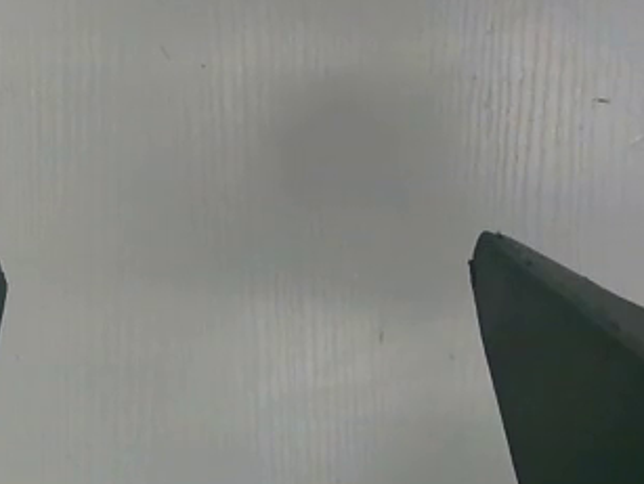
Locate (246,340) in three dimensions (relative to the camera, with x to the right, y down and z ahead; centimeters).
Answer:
(-3.1, 3.9, 33.4)

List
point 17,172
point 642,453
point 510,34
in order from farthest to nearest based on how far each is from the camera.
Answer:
1. point 17,172
2. point 510,34
3. point 642,453

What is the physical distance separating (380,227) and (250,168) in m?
0.055

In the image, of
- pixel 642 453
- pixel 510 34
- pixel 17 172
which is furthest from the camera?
pixel 17 172

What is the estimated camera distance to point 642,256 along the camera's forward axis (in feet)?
1.037

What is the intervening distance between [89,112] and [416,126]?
129mm

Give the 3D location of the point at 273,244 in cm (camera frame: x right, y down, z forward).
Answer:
(-2.0, 0.0, 32.5)

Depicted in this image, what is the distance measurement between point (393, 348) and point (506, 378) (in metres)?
0.195

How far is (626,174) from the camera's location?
12.22 inches

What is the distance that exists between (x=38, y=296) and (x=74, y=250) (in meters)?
0.026

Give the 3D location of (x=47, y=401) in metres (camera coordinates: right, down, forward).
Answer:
(-0.117, 0.068, 0.345)

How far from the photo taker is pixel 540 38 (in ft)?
0.993

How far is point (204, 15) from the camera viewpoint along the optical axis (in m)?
0.308

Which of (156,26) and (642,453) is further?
(156,26)

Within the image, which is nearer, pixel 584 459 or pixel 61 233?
pixel 584 459

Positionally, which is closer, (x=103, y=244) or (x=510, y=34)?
(x=510, y=34)

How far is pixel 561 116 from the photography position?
0.308 metres

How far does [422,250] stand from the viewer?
32.1cm

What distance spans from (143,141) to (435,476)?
176 millimetres

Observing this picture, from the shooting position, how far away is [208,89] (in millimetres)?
314

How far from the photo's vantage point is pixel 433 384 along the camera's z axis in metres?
0.332

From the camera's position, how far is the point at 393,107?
1.021ft

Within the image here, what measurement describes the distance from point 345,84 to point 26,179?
0.136 metres
